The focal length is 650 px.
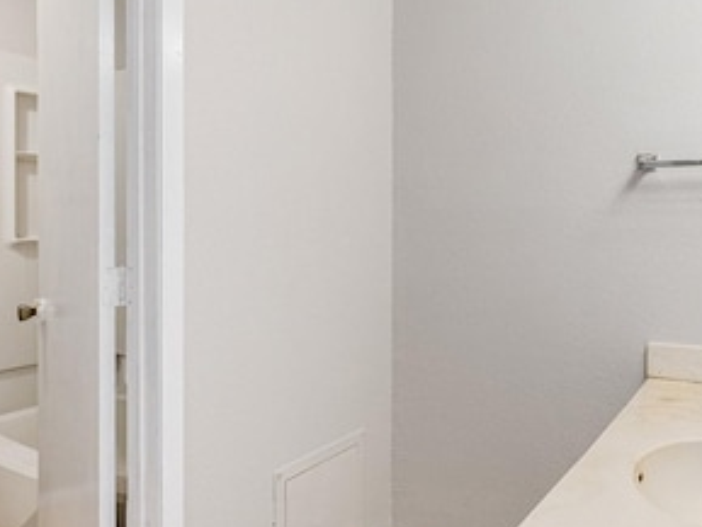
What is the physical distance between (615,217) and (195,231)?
115 centimetres

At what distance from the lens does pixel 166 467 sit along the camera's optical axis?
1.61m

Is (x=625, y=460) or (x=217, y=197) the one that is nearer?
(x=625, y=460)

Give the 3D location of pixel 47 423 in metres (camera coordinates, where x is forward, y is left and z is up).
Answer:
(1.94, 0.78, -0.42)

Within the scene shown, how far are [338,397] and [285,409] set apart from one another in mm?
237

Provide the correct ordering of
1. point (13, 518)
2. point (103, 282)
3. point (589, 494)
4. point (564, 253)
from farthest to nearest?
point (13, 518) > point (564, 253) > point (103, 282) > point (589, 494)

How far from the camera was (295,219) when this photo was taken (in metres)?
1.92

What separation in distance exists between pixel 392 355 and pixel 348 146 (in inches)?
29.5

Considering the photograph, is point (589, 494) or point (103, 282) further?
point (103, 282)

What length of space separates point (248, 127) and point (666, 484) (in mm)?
1306

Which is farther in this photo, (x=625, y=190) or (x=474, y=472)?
(x=474, y=472)

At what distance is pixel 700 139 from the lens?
1622 millimetres

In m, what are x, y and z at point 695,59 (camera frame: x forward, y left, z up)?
(1.61, -0.96, 0.57)

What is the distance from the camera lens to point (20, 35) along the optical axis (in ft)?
9.57

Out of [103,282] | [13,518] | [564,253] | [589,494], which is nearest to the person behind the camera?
[589,494]

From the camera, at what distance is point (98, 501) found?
1648 mm

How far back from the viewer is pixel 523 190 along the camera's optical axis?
6.42 ft

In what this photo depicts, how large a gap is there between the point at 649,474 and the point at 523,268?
2.88 feet

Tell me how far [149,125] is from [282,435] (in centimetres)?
93

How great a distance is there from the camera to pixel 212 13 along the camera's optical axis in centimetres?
163

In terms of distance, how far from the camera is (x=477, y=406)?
2104 millimetres

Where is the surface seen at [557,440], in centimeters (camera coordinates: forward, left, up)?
(193, -64, -54)

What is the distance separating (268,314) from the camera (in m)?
1.86
